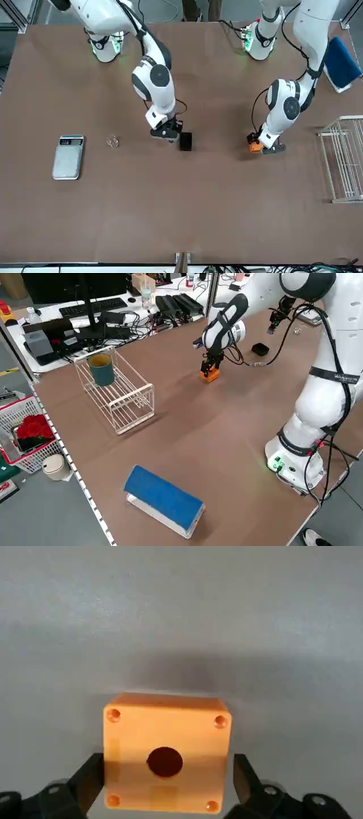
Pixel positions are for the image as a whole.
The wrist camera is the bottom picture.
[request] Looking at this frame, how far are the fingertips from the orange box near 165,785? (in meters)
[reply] 0.021 m.
